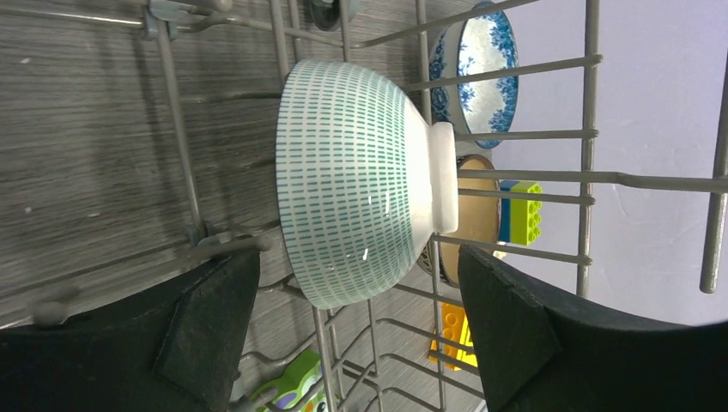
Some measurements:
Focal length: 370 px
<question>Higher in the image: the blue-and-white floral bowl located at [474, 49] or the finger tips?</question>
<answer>The blue-and-white floral bowl located at [474, 49]</answer>
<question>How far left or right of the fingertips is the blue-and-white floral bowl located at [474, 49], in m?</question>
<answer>Right by 0.105 meters</answer>
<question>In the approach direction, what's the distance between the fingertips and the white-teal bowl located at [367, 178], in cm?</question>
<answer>0.6 centimeters</answer>
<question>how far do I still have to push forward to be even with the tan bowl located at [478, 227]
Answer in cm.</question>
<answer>12.8 centimeters</answer>
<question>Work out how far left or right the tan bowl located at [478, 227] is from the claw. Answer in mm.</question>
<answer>Right by 111 millimeters</answer>
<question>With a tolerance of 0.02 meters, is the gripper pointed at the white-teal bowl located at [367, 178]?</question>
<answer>No</answer>
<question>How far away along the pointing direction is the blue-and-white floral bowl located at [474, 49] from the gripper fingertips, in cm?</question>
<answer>25.3 centimeters</answer>
